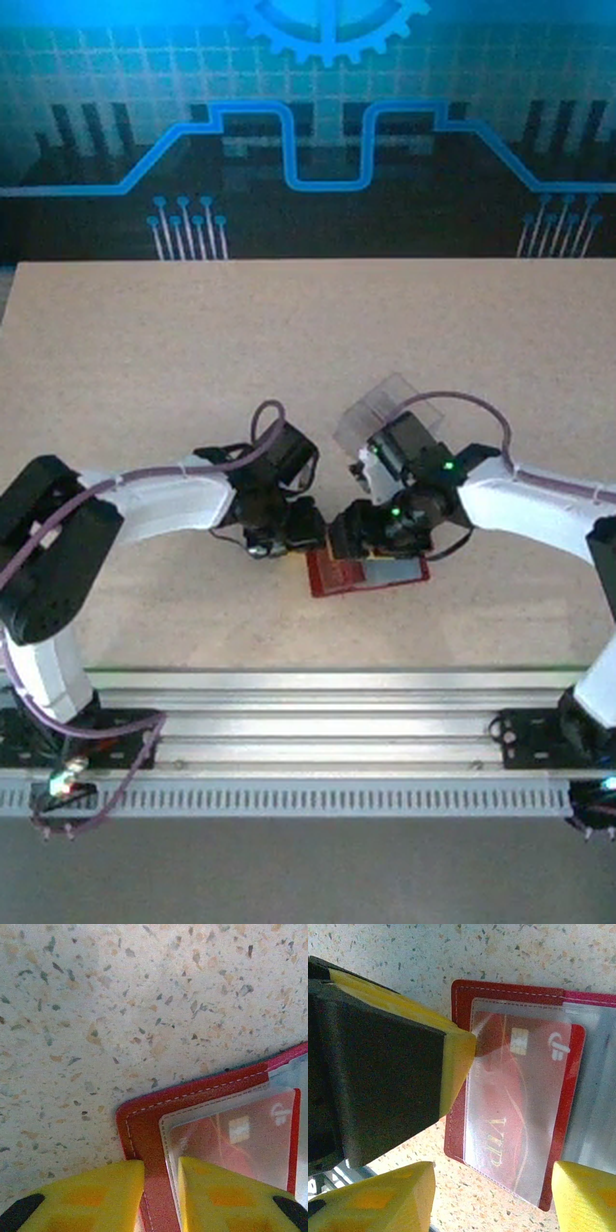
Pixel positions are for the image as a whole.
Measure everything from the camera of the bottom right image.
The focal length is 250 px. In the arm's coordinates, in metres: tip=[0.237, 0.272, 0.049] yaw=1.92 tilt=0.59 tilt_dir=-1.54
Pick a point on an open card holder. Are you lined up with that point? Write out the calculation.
Open card holder: at (507, 991)
Going straight down, the gripper lands at: (528, 1137)
Error right in the picture ≈ -0.012 m
Error up in the picture ≈ 0.065 m
Picture right, in the arm's axes = (cos(yaw), sin(yaw)) = (cos(1.92), sin(1.92)) = (-0.342, 0.940)
Picture up, in the arm's axes = (-sin(yaw), cos(yaw)) = (-0.940, -0.342)
Move = error right × picture right + error up × picture up = -0.012 × (-0.342, 0.940) + 0.065 × (-0.940, -0.342) = (-0.057, -0.034) m
New position = tip + move = (0.237, 0.272) + (-0.057, -0.034) = (0.180, 0.238) m
Length of the move = √((-0.057)² + (-0.034)²) = 0.066 m
Lined up (within 0.02 m)? 0.066 ≥ 0.02, so no
